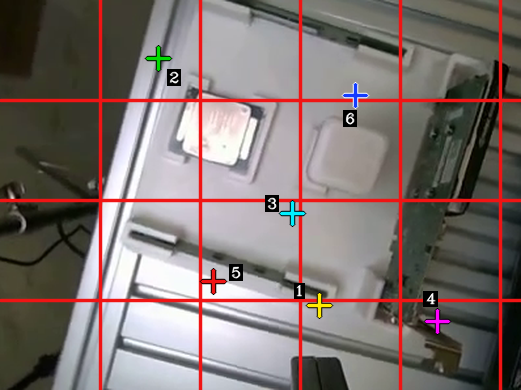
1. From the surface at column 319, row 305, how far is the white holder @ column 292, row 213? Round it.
7 cm
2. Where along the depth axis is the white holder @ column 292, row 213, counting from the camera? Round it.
36 cm
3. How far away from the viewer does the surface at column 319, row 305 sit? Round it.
35 cm
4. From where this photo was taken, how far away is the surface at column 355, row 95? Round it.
35 cm
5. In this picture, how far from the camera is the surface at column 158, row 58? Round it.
36 cm
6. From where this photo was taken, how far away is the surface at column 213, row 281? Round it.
37 cm
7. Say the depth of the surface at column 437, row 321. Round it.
36 cm
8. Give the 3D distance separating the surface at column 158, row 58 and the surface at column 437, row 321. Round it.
27 cm
